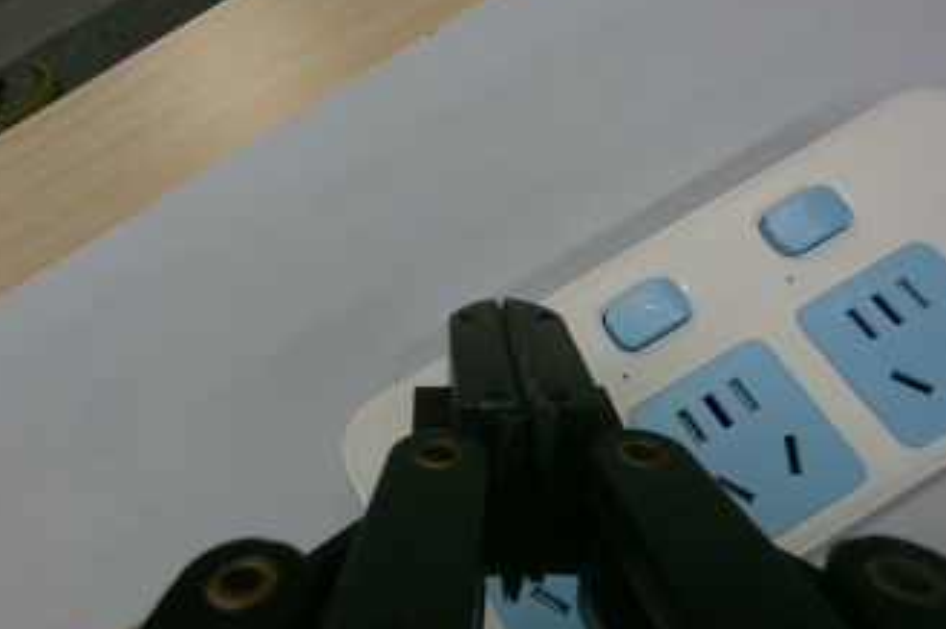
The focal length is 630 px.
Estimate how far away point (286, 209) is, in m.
0.202
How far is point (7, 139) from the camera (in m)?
0.266
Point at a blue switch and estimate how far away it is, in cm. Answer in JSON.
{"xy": [809, 217], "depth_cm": 13.8}
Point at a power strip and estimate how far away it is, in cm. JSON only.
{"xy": [817, 330], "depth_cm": 13.0}
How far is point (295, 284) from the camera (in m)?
0.191
